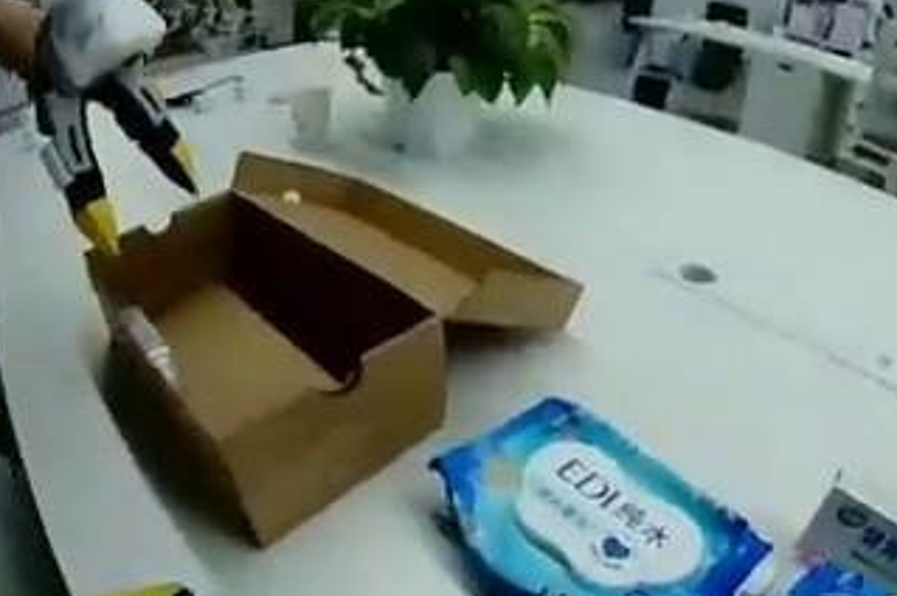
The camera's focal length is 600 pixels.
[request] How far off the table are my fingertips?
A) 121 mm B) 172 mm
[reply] B
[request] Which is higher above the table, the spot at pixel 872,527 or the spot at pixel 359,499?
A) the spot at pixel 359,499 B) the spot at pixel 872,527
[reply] B
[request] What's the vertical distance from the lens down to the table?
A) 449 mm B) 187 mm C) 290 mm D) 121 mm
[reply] C
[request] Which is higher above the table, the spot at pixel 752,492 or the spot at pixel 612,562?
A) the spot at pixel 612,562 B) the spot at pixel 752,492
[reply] A
